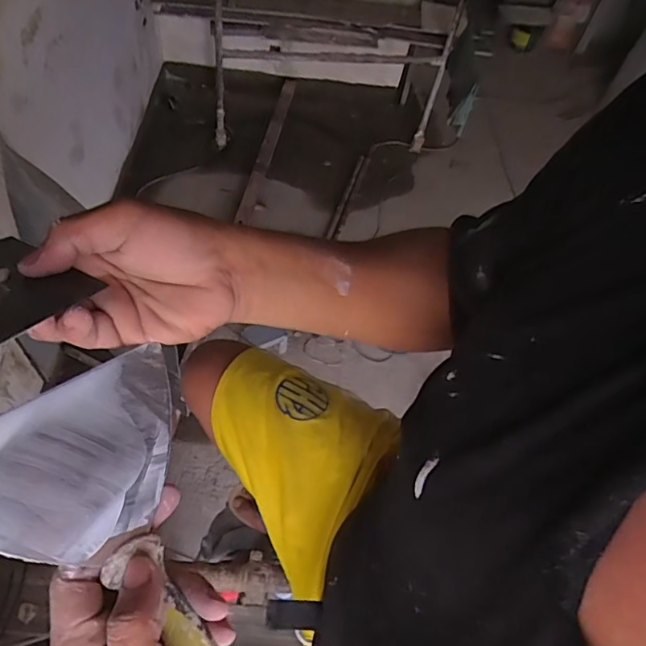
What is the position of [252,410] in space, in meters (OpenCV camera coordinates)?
(-0.088, 0.107, 0.620)

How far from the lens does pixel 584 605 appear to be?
18.4 centimetres

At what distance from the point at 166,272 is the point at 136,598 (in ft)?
0.56

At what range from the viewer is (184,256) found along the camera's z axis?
29.2 centimetres

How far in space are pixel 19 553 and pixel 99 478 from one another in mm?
49

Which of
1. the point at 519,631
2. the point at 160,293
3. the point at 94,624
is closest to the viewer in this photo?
the point at 519,631

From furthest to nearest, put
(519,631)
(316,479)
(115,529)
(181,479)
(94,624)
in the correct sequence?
(181,479)
(316,479)
(115,529)
(94,624)
(519,631)

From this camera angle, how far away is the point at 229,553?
101.1 cm

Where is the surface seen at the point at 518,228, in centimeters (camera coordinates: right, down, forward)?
(10.2, -5.0, 27.9)

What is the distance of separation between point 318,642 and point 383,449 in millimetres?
201

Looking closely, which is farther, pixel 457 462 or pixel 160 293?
pixel 160 293

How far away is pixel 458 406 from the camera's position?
268 millimetres

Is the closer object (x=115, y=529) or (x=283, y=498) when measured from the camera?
(x=115, y=529)

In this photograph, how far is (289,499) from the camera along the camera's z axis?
584mm

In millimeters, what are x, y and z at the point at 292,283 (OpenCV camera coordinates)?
(-21, -26, 338)

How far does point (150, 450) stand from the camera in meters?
0.28

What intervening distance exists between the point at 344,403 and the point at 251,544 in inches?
19.97

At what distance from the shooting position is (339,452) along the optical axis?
57.9 cm

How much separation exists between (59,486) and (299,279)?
186 millimetres

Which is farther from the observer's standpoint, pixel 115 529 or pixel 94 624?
pixel 115 529

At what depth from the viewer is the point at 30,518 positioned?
0.796 ft

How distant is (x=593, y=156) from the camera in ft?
0.81

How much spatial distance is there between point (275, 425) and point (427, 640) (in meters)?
0.34
